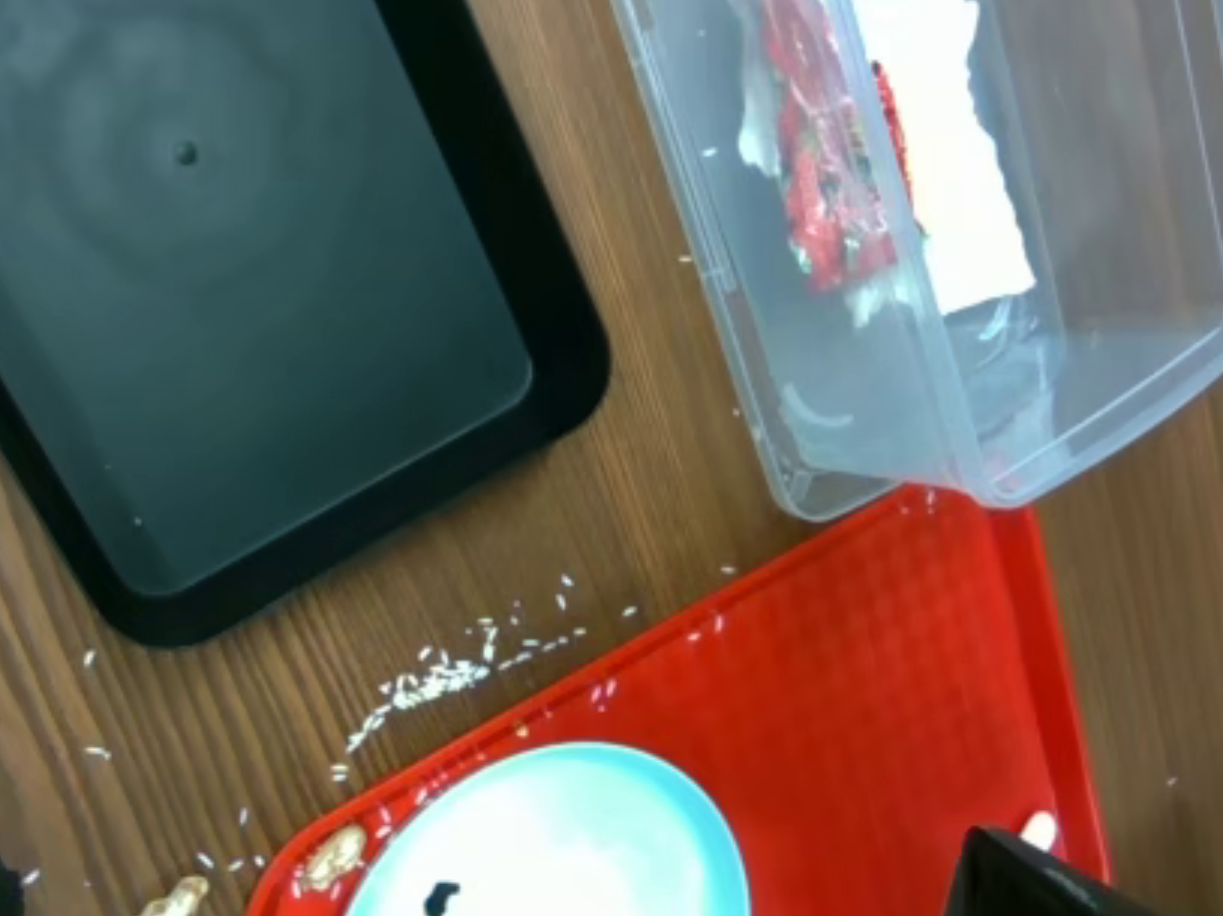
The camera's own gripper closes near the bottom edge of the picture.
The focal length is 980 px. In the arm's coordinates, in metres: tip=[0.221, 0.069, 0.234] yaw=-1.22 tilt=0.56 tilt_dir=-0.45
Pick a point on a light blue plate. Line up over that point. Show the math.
Light blue plate: pixel (578, 836)
Spot straight below the gripper: (168, 580)
Gap right in the picture ≈ 0.153 m
Gap up in the picture ≈ -0.108 m
Picture right, in the arm's axes = (cos(yaw), sin(yaw)) = (cos(-1.22), sin(-1.22)) = (0.344, -0.939)
Picture up, in the arm's axes = (-sin(yaw), cos(yaw)) = (0.939, 0.344)
Move = gap right × picture right + gap up × picture up = 0.153 × (0.344, -0.939) + (-0.108) × (0.939, 0.344) = (-0.049, -0.181) m
Goal = tip + move = (0.221, 0.069) + (-0.049, -0.181) = (0.172, -0.112) m
Distance to move = √((-0.049)² + (-0.181)²) = 0.188 m
Already lined up (within 0.02 m)? 0.188 ≥ 0.02, so no
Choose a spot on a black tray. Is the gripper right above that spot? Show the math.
Black tray: pixel (202, 205)
Spot straight below the gripper: (168, 580)
Gap right in the picture ≈ 0.012 m
Gap up in the picture ≈ 0.122 m
Picture right, in the arm's axes = (cos(yaw), sin(yaw)) = (cos(-1.22), sin(-1.22)) = (0.344, -0.939)
Picture up, in the arm's axes = (-sin(yaw), cos(yaw)) = (0.939, 0.344)
Move = gap right × picture right + gap up × picture up = 0.012 × (0.344, -0.939) + 0.122 × (0.939, 0.344) = (0.119, 0.031) m
Goal = tip + move = (0.221, 0.069) + (0.119, 0.031) = (0.340, 0.100) m
Distance to move = √(0.119² + 0.031²) = 0.123 m
Lined up (within 0.02 m)? 0.123 ≥ 0.02, so no
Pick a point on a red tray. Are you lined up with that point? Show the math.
Red tray: pixel (851, 695)
Spot straight below the gripper: (168, 580)
Gap right in the picture ≈ 0.300 m
Gap up in the picture ≈ -0.066 m
Picture right, in the arm's axes = (cos(yaw), sin(yaw)) = (cos(-1.22), sin(-1.22)) = (0.344, -0.939)
Picture up, in the arm's axes = (-sin(yaw), cos(yaw)) = (0.939, 0.344)
Move = gap right × picture right + gap up × picture up = 0.300 × (0.344, -0.939) + (-0.066) × (0.939, 0.344) = (0.041, -0.304) m
Goal = tip + move = (0.221, 0.069) + (0.041, -0.304) = (0.262, -0.235) m
Distance to move = √(0.041² + (-0.304)²) = 0.307 m
Lined up (within 0.02 m)? 0.307 ≥ 0.02, so no
